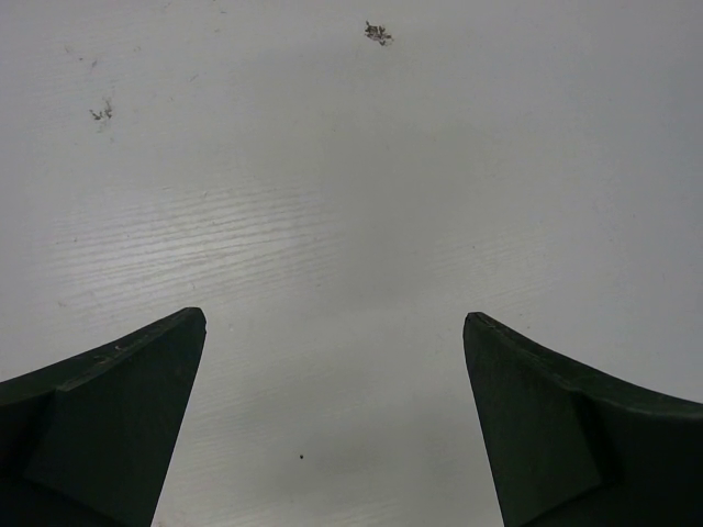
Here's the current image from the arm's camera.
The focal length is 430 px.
The distance between the camera and point 297,213 comes out to 284mm.
A string stretched from point 456,273 to point 381,145 would measure 102mm.
Relative to the camera, point 381,145 sits at a depth of 297mm.
Of point 131,363 and point 276,62, the lower depth value goes to point 131,363.
The distance of point 131,363 from point 297,213 is about 192mm.
Point 389,346 has a depth from the camera of 277mm.
From where the picture was taken, point 205,99 is about 289mm away.
Point 456,273 has a depth from the camera of 288mm.
